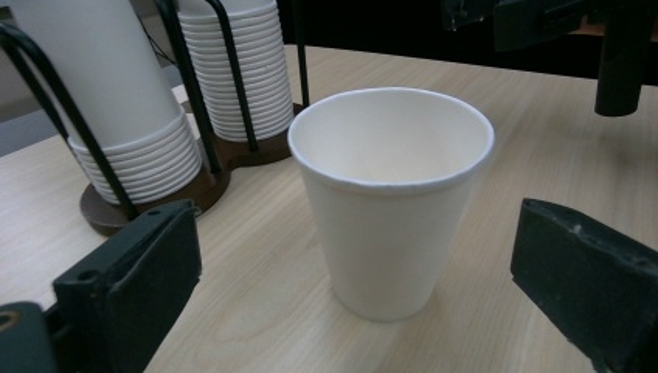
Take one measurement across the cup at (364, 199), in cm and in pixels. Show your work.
Physical span ≈ 9.5 cm
Opposite edges: (332, 280), (410, 89)
Span in pixels = sqrt((410 - 332)^2 + (280 - 89)^2) = 206 px
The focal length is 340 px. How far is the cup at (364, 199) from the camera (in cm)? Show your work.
Distance = focal length * physical span / span in pixels = 340 * 9.5 / 206 = 15.7 cm
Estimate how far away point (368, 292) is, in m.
0.147
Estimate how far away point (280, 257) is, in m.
0.199
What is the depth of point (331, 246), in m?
0.139
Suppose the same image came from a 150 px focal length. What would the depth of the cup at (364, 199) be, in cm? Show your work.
Distance = focal length * physical span / span in pixels = 150 * 9.5 / 206 = 6.9 cm
